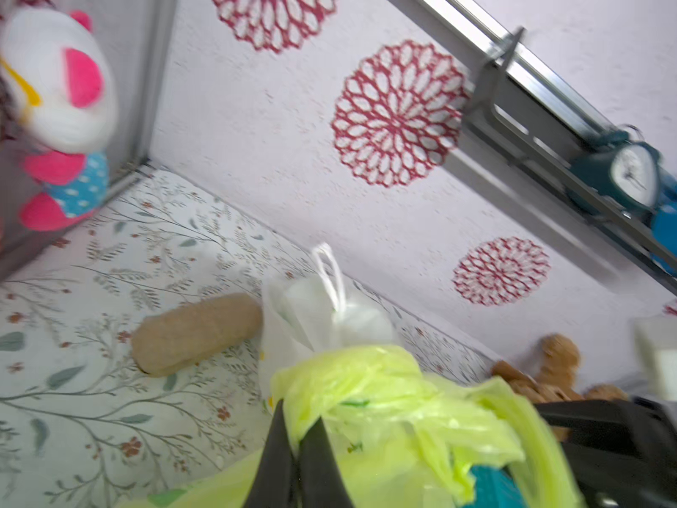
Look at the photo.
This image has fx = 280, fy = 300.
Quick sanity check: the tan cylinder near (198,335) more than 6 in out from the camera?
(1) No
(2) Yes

(2) Yes

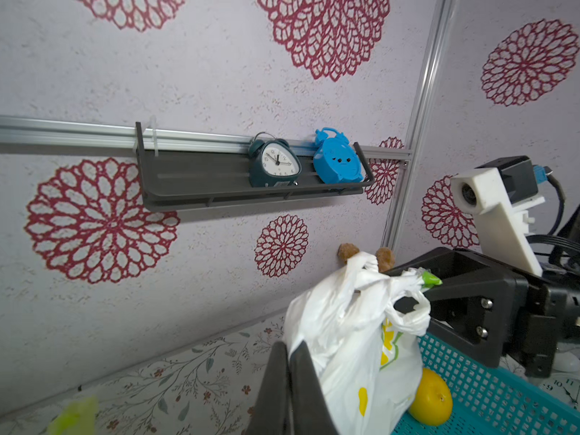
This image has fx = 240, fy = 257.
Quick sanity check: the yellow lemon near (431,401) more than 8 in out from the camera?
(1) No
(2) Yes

(2) Yes

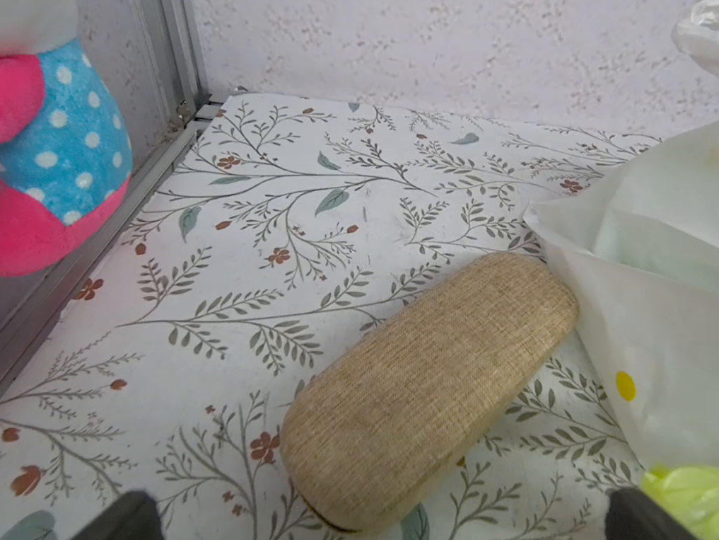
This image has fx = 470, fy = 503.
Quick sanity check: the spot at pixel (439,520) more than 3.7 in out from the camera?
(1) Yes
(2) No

(1) Yes

